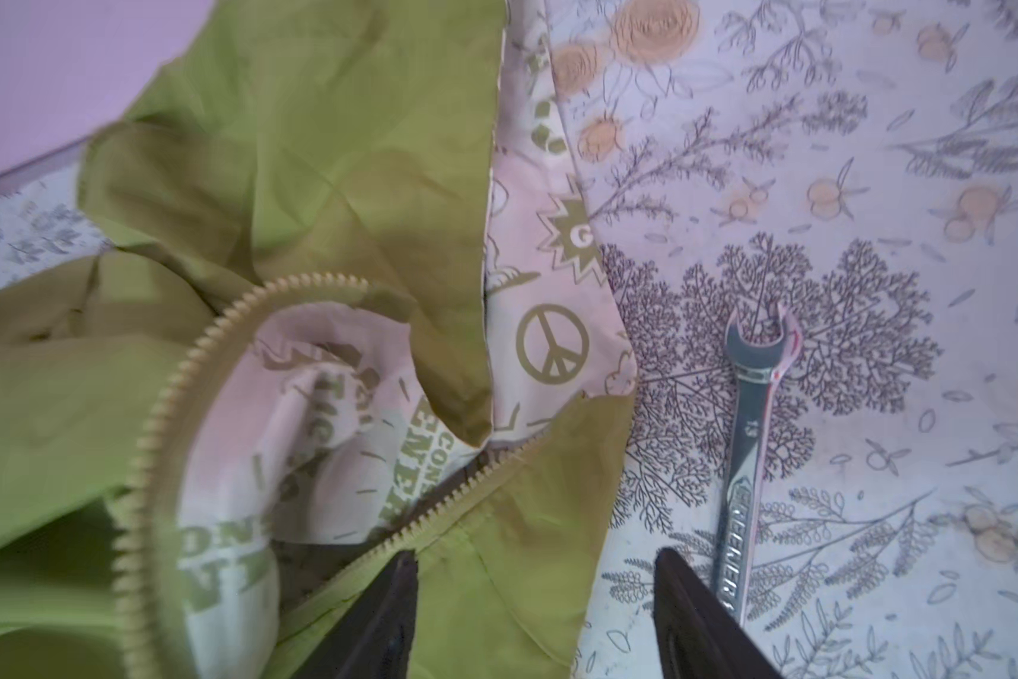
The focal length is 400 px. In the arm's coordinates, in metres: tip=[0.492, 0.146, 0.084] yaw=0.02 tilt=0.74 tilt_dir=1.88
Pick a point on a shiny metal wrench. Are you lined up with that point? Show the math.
Shiny metal wrench: pixel (761, 362)
Spot straight below the gripper: (564, 536)
Gap right in the picture ≈ 0.073 m
Gap up in the picture ≈ 0.056 m
Picture right, in the arm's axes = (cos(yaw), sin(yaw)) = (cos(0.02), sin(0.02)) = (1.000, 0.020)
Picture up, in the arm's axes = (-sin(yaw), cos(yaw)) = (-0.020, 1.000)
Move = gap right × picture right + gap up × picture up = 0.073 × (1.000, 0.020) + 0.056 × (-0.020, 1.000) = (0.072, 0.057) m
New position = tip + move = (0.492, 0.146) + (0.072, 0.057) = (0.564, 0.203) m
Distance to move = √(0.072² + 0.057²) = 0.092 m
Lined up (within 0.02 m)? 0.092 ≥ 0.02, so no
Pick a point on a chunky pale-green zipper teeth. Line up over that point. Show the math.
Chunky pale-green zipper teeth: pixel (144, 466)
Spot straight below the gripper: (564, 536)
Gap right in the picture ≈ -0.074 m
Gap up in the picture ≈ 0.024 m
Picture right, in the arm's axes = (cos(yaw), sin(yaw)) = (cos(0.02), sin(0.02)) = (1.000, 0.020)
Picture up, in the arm's axes = (-sin(yaw), cos(yaw)) = (-0.020, 1.000)
Move = gap right × picture right + gap up × picture up = -0.074 × (1.000, 0.020) + 0.024 × (-0.020, 1.000) = (-0.074, 0.023) m
New position = tip + move = (0.492, 0.146) + (-0.074, 0.023) = (0.418, 0.169) m
Distance to move = √((-0.074)² + 0.023²) = 0.077 m
Lined up before the move (within 0.02 m)? 0.077 ≥ 0.02, so no
